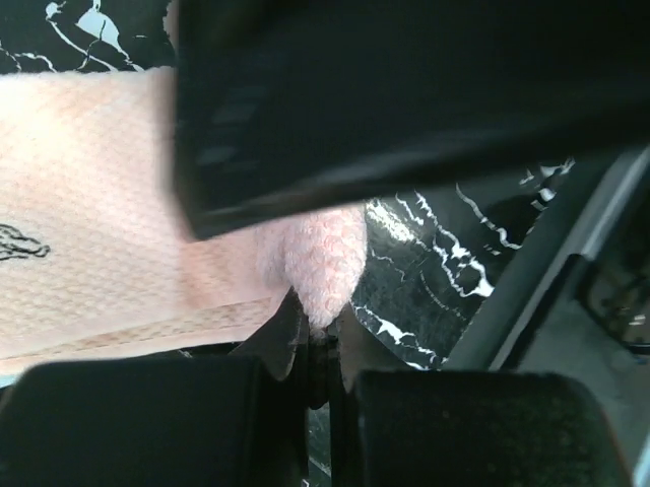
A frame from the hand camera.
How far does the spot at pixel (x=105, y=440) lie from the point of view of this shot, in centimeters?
Approx. 3.1 centimeters.
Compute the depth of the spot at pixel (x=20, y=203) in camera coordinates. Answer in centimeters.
Approx. 16.9 centimeters.
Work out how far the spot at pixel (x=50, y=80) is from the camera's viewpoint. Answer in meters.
Approx. 0.173 meters.
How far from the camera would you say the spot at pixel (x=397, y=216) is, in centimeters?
Approx. 23.1 centimeters.
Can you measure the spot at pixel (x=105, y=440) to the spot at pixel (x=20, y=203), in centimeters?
Approx. 18.3 centimeters.
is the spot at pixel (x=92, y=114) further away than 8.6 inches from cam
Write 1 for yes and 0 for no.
0
